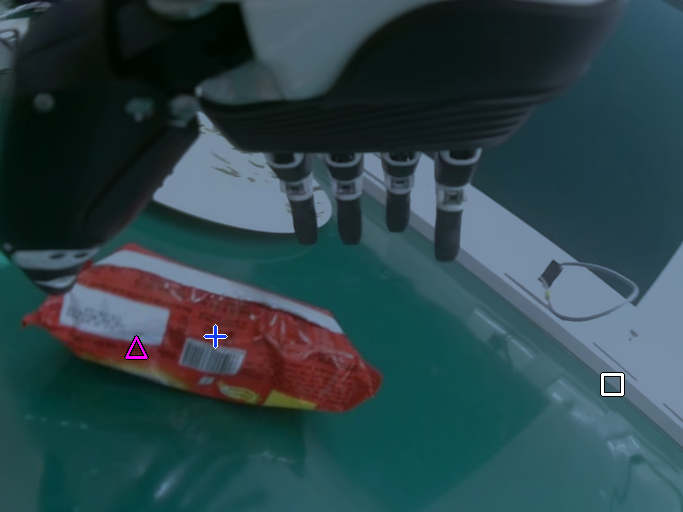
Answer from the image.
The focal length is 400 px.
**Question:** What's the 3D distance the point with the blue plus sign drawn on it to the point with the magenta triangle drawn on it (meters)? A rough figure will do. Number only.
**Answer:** 0.03

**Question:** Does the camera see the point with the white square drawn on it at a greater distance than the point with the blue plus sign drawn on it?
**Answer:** Yes

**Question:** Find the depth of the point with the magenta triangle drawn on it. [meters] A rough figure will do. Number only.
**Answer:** 0.14

